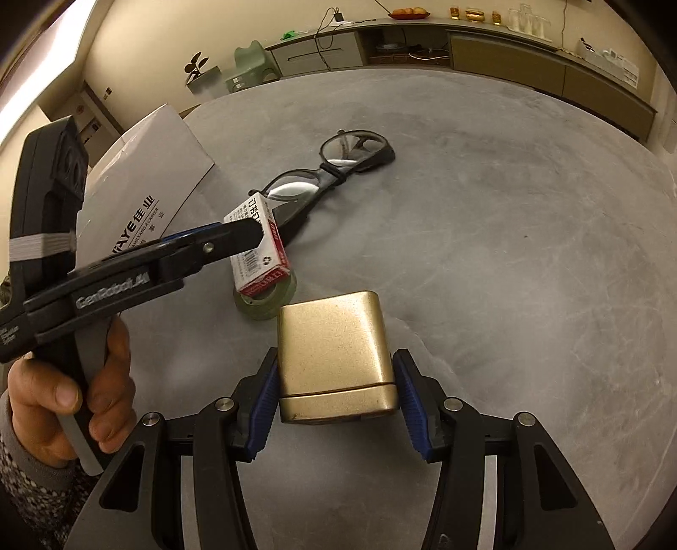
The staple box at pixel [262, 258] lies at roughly 6 in from the camera.
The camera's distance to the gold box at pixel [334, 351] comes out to 4 in.
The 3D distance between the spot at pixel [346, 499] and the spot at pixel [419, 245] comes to 6 in.
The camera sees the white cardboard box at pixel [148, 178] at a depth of 9 in.
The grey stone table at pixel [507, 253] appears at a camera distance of 6 in.
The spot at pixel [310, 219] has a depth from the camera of 8 in.
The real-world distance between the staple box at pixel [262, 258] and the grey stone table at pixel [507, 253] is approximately 6 in.
